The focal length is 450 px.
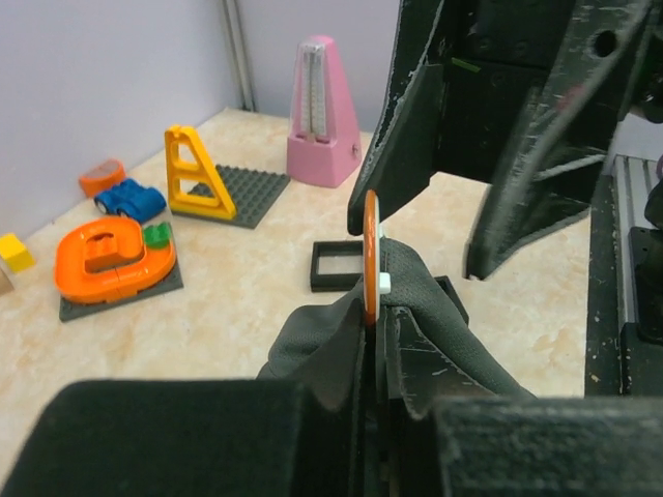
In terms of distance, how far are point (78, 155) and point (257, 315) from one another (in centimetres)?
39.6

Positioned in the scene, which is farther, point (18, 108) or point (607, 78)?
point (18, 108)

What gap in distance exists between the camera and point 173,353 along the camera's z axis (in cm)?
47.5

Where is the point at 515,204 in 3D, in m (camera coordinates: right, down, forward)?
(0.054, -0.013, 0.126)

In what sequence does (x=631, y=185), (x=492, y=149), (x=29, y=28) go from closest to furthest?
(x=492, y=149) → (x=29, y=28) → (x=631, y=185)

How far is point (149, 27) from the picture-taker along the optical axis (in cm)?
73.8

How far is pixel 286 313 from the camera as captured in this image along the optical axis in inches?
19.84

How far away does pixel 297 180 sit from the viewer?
28.02 inches

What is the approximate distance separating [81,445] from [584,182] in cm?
16.8

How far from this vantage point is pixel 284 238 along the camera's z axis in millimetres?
606

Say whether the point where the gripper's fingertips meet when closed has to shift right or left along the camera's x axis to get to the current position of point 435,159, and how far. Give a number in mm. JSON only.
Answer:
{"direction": "right", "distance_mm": 30}

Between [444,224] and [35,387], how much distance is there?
0.493m

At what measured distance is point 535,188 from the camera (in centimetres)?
13.6

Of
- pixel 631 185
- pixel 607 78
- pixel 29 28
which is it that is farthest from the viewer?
pixel 631 185

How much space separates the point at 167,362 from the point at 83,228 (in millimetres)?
244

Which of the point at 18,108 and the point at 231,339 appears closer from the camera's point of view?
the point at 231,339

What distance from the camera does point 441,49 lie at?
0.162m

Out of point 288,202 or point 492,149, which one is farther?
point 288,202

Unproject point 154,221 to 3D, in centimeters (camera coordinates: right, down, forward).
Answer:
(-24.5, -3.9, 65.4)

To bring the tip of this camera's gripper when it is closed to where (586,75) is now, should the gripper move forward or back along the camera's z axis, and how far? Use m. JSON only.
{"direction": "back", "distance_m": 0.024}

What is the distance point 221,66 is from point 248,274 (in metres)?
0.537

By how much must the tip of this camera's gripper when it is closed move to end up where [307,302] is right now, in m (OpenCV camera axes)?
(-0.042, 0.042, 0.366)

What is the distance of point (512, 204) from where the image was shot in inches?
4.91

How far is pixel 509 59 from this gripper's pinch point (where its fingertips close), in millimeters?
106

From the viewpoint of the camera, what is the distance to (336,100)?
0.644 m

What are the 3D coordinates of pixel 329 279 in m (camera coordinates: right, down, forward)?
(-0.001, 0.035, 0.517)

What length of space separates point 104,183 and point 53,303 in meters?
0.223
